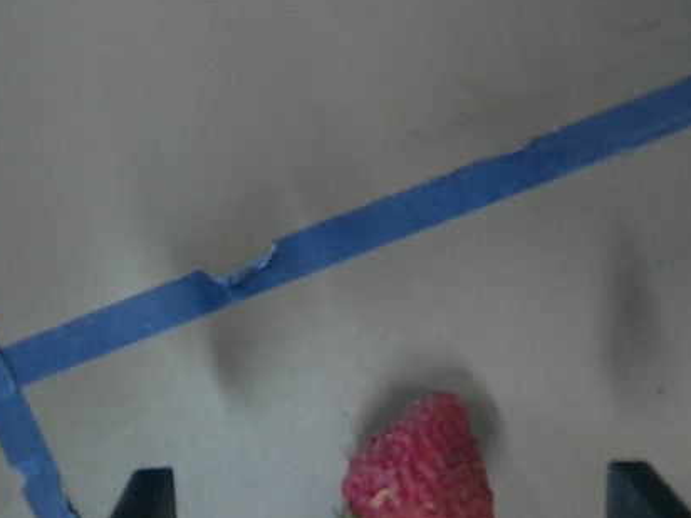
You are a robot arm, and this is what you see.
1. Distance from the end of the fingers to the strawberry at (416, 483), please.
Approx. 0.9 centimetres.
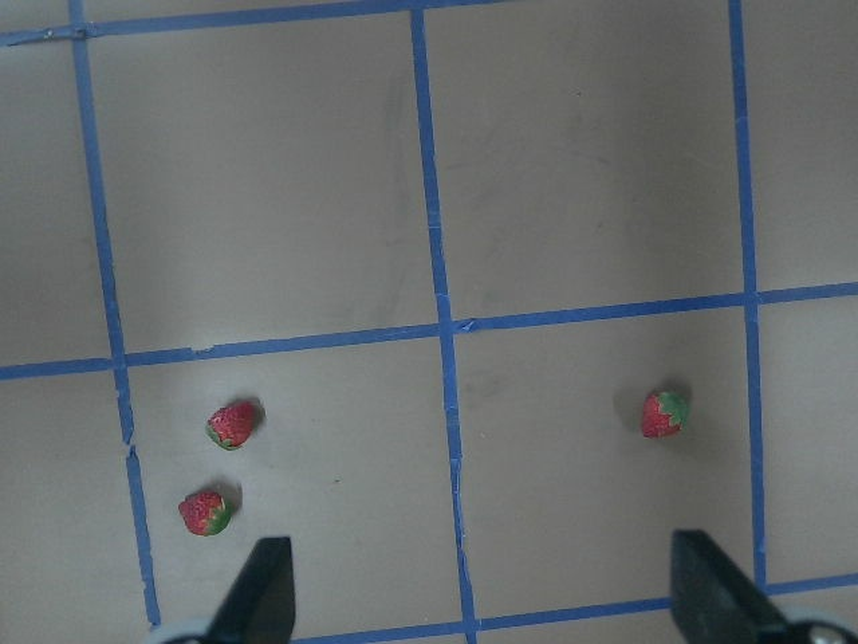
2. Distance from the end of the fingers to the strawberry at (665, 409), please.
Approx. 33.5 centimetres.
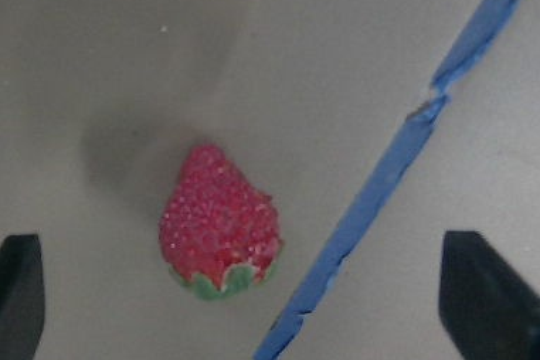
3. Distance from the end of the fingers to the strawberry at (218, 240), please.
Approx. 0.5 centimetres.
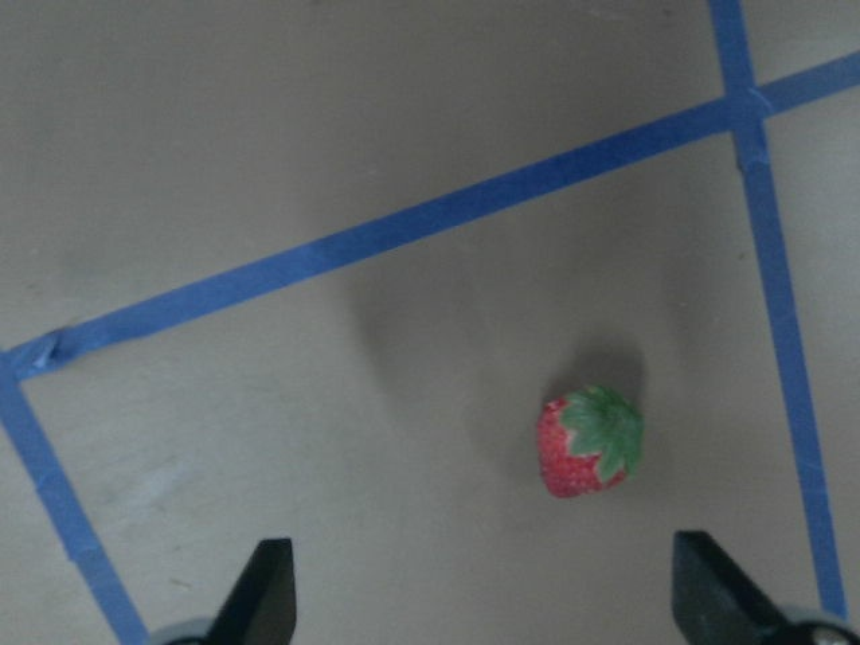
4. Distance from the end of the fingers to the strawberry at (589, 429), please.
Approx. 4.8 centimetres.
